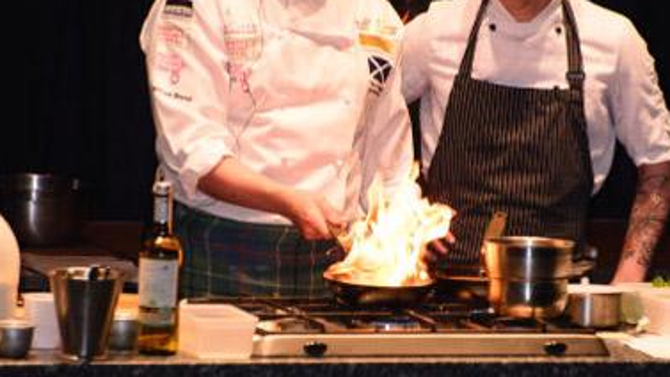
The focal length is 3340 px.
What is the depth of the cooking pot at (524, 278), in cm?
555.5
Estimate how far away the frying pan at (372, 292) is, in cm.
563.7
